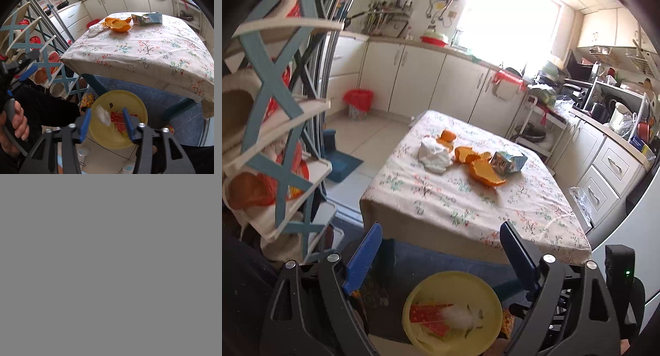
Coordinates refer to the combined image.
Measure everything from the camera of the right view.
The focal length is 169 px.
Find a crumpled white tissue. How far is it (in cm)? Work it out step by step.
Position in the image: (435, 157)
Opposite edges: (419, 145), (448, 166)
Span in pixels = √((448 - 419)² + (166 - 145)²) = 36 px
Actual span ≈ 7.3 cm
Distance from the camera = focal length · actual span / span in pixels = 169 · 7.3 / 36 = 34.3 cm
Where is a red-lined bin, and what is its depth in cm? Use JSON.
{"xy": [357, 102], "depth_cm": 119.5}
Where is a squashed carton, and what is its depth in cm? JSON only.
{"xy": [508, 162], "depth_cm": 37.0}
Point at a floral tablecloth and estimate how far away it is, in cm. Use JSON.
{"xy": [468, 203], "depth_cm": 27.6}
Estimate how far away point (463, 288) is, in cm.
35.1
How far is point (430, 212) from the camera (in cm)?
23.0
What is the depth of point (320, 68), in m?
0.340
